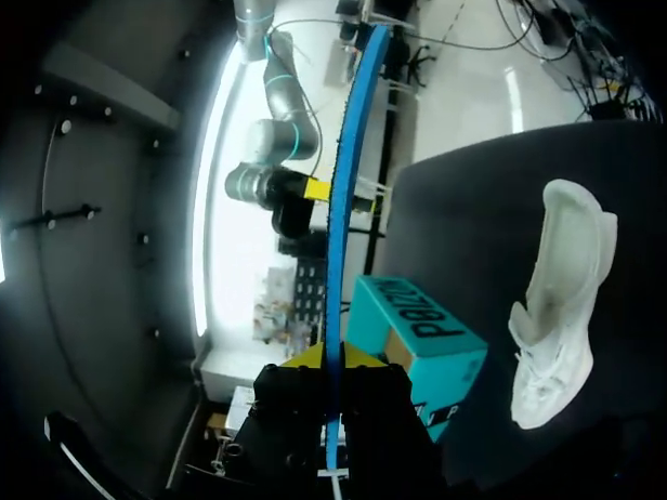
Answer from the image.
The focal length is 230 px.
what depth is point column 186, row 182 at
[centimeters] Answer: 253.9
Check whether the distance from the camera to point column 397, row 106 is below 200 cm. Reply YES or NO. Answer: NO
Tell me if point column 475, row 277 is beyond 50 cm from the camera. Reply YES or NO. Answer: NO
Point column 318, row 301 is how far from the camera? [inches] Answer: 114.2
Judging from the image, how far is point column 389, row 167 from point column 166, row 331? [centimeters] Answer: 431.3
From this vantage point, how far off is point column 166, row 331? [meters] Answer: 2.811
